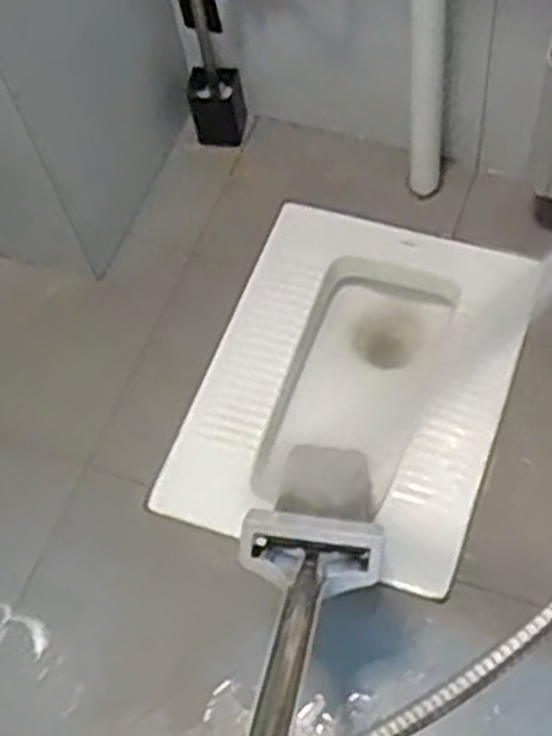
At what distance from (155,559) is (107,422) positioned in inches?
9.25

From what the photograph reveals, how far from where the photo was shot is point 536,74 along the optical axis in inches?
56.49

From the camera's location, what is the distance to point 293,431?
4.999 ft

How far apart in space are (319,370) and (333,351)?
1.60 inches

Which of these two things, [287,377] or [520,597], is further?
[287,377]

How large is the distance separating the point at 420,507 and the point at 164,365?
47.6 cm

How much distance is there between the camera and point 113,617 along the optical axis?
1328 millimetres

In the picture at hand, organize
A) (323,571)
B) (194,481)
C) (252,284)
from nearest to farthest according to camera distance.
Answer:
(323,571) < (194,481) < (252,284)

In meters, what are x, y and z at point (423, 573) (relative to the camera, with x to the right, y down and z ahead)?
(0.204, 0.284, 1.314)

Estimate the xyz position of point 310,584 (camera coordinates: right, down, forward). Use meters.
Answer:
(0.036, 0.227, 1.002)

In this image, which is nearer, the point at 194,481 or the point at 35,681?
the point at 35,681

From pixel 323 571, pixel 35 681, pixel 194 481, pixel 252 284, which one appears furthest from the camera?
pixel 252 284

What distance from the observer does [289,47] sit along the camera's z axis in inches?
60.99

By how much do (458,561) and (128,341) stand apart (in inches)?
24.61

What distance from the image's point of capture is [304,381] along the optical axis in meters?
1.525

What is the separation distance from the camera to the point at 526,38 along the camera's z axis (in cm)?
139.3

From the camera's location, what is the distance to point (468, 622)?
1285 mm

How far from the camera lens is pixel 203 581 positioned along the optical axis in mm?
1329

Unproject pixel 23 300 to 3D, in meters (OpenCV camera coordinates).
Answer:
(-0.396, -0.104, 1.567)

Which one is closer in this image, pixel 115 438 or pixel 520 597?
pixel 520 597

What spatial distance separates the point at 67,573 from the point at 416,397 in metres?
0.591

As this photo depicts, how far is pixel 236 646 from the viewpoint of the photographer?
49.87 inches

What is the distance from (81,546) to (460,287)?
2.339 feet
